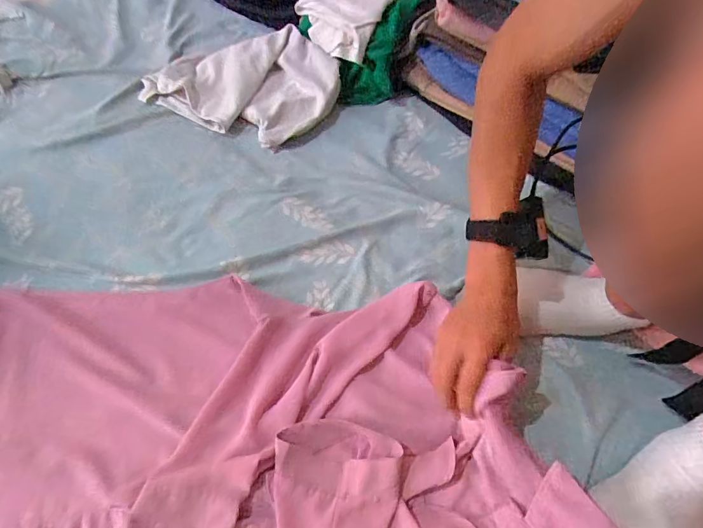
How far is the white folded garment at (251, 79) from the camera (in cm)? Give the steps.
Edges: (144, 102), (322, 49)
Real size ≈ 30.8 cm
Size in the image = √((322 − 144)² + (102 − 49)²) = 186 px
Focal length ≈ 410 px
Distance from the camera = focal length × real size ÷ size in the image = 410 × 30.8 ÷ 186 = 67.9 cm
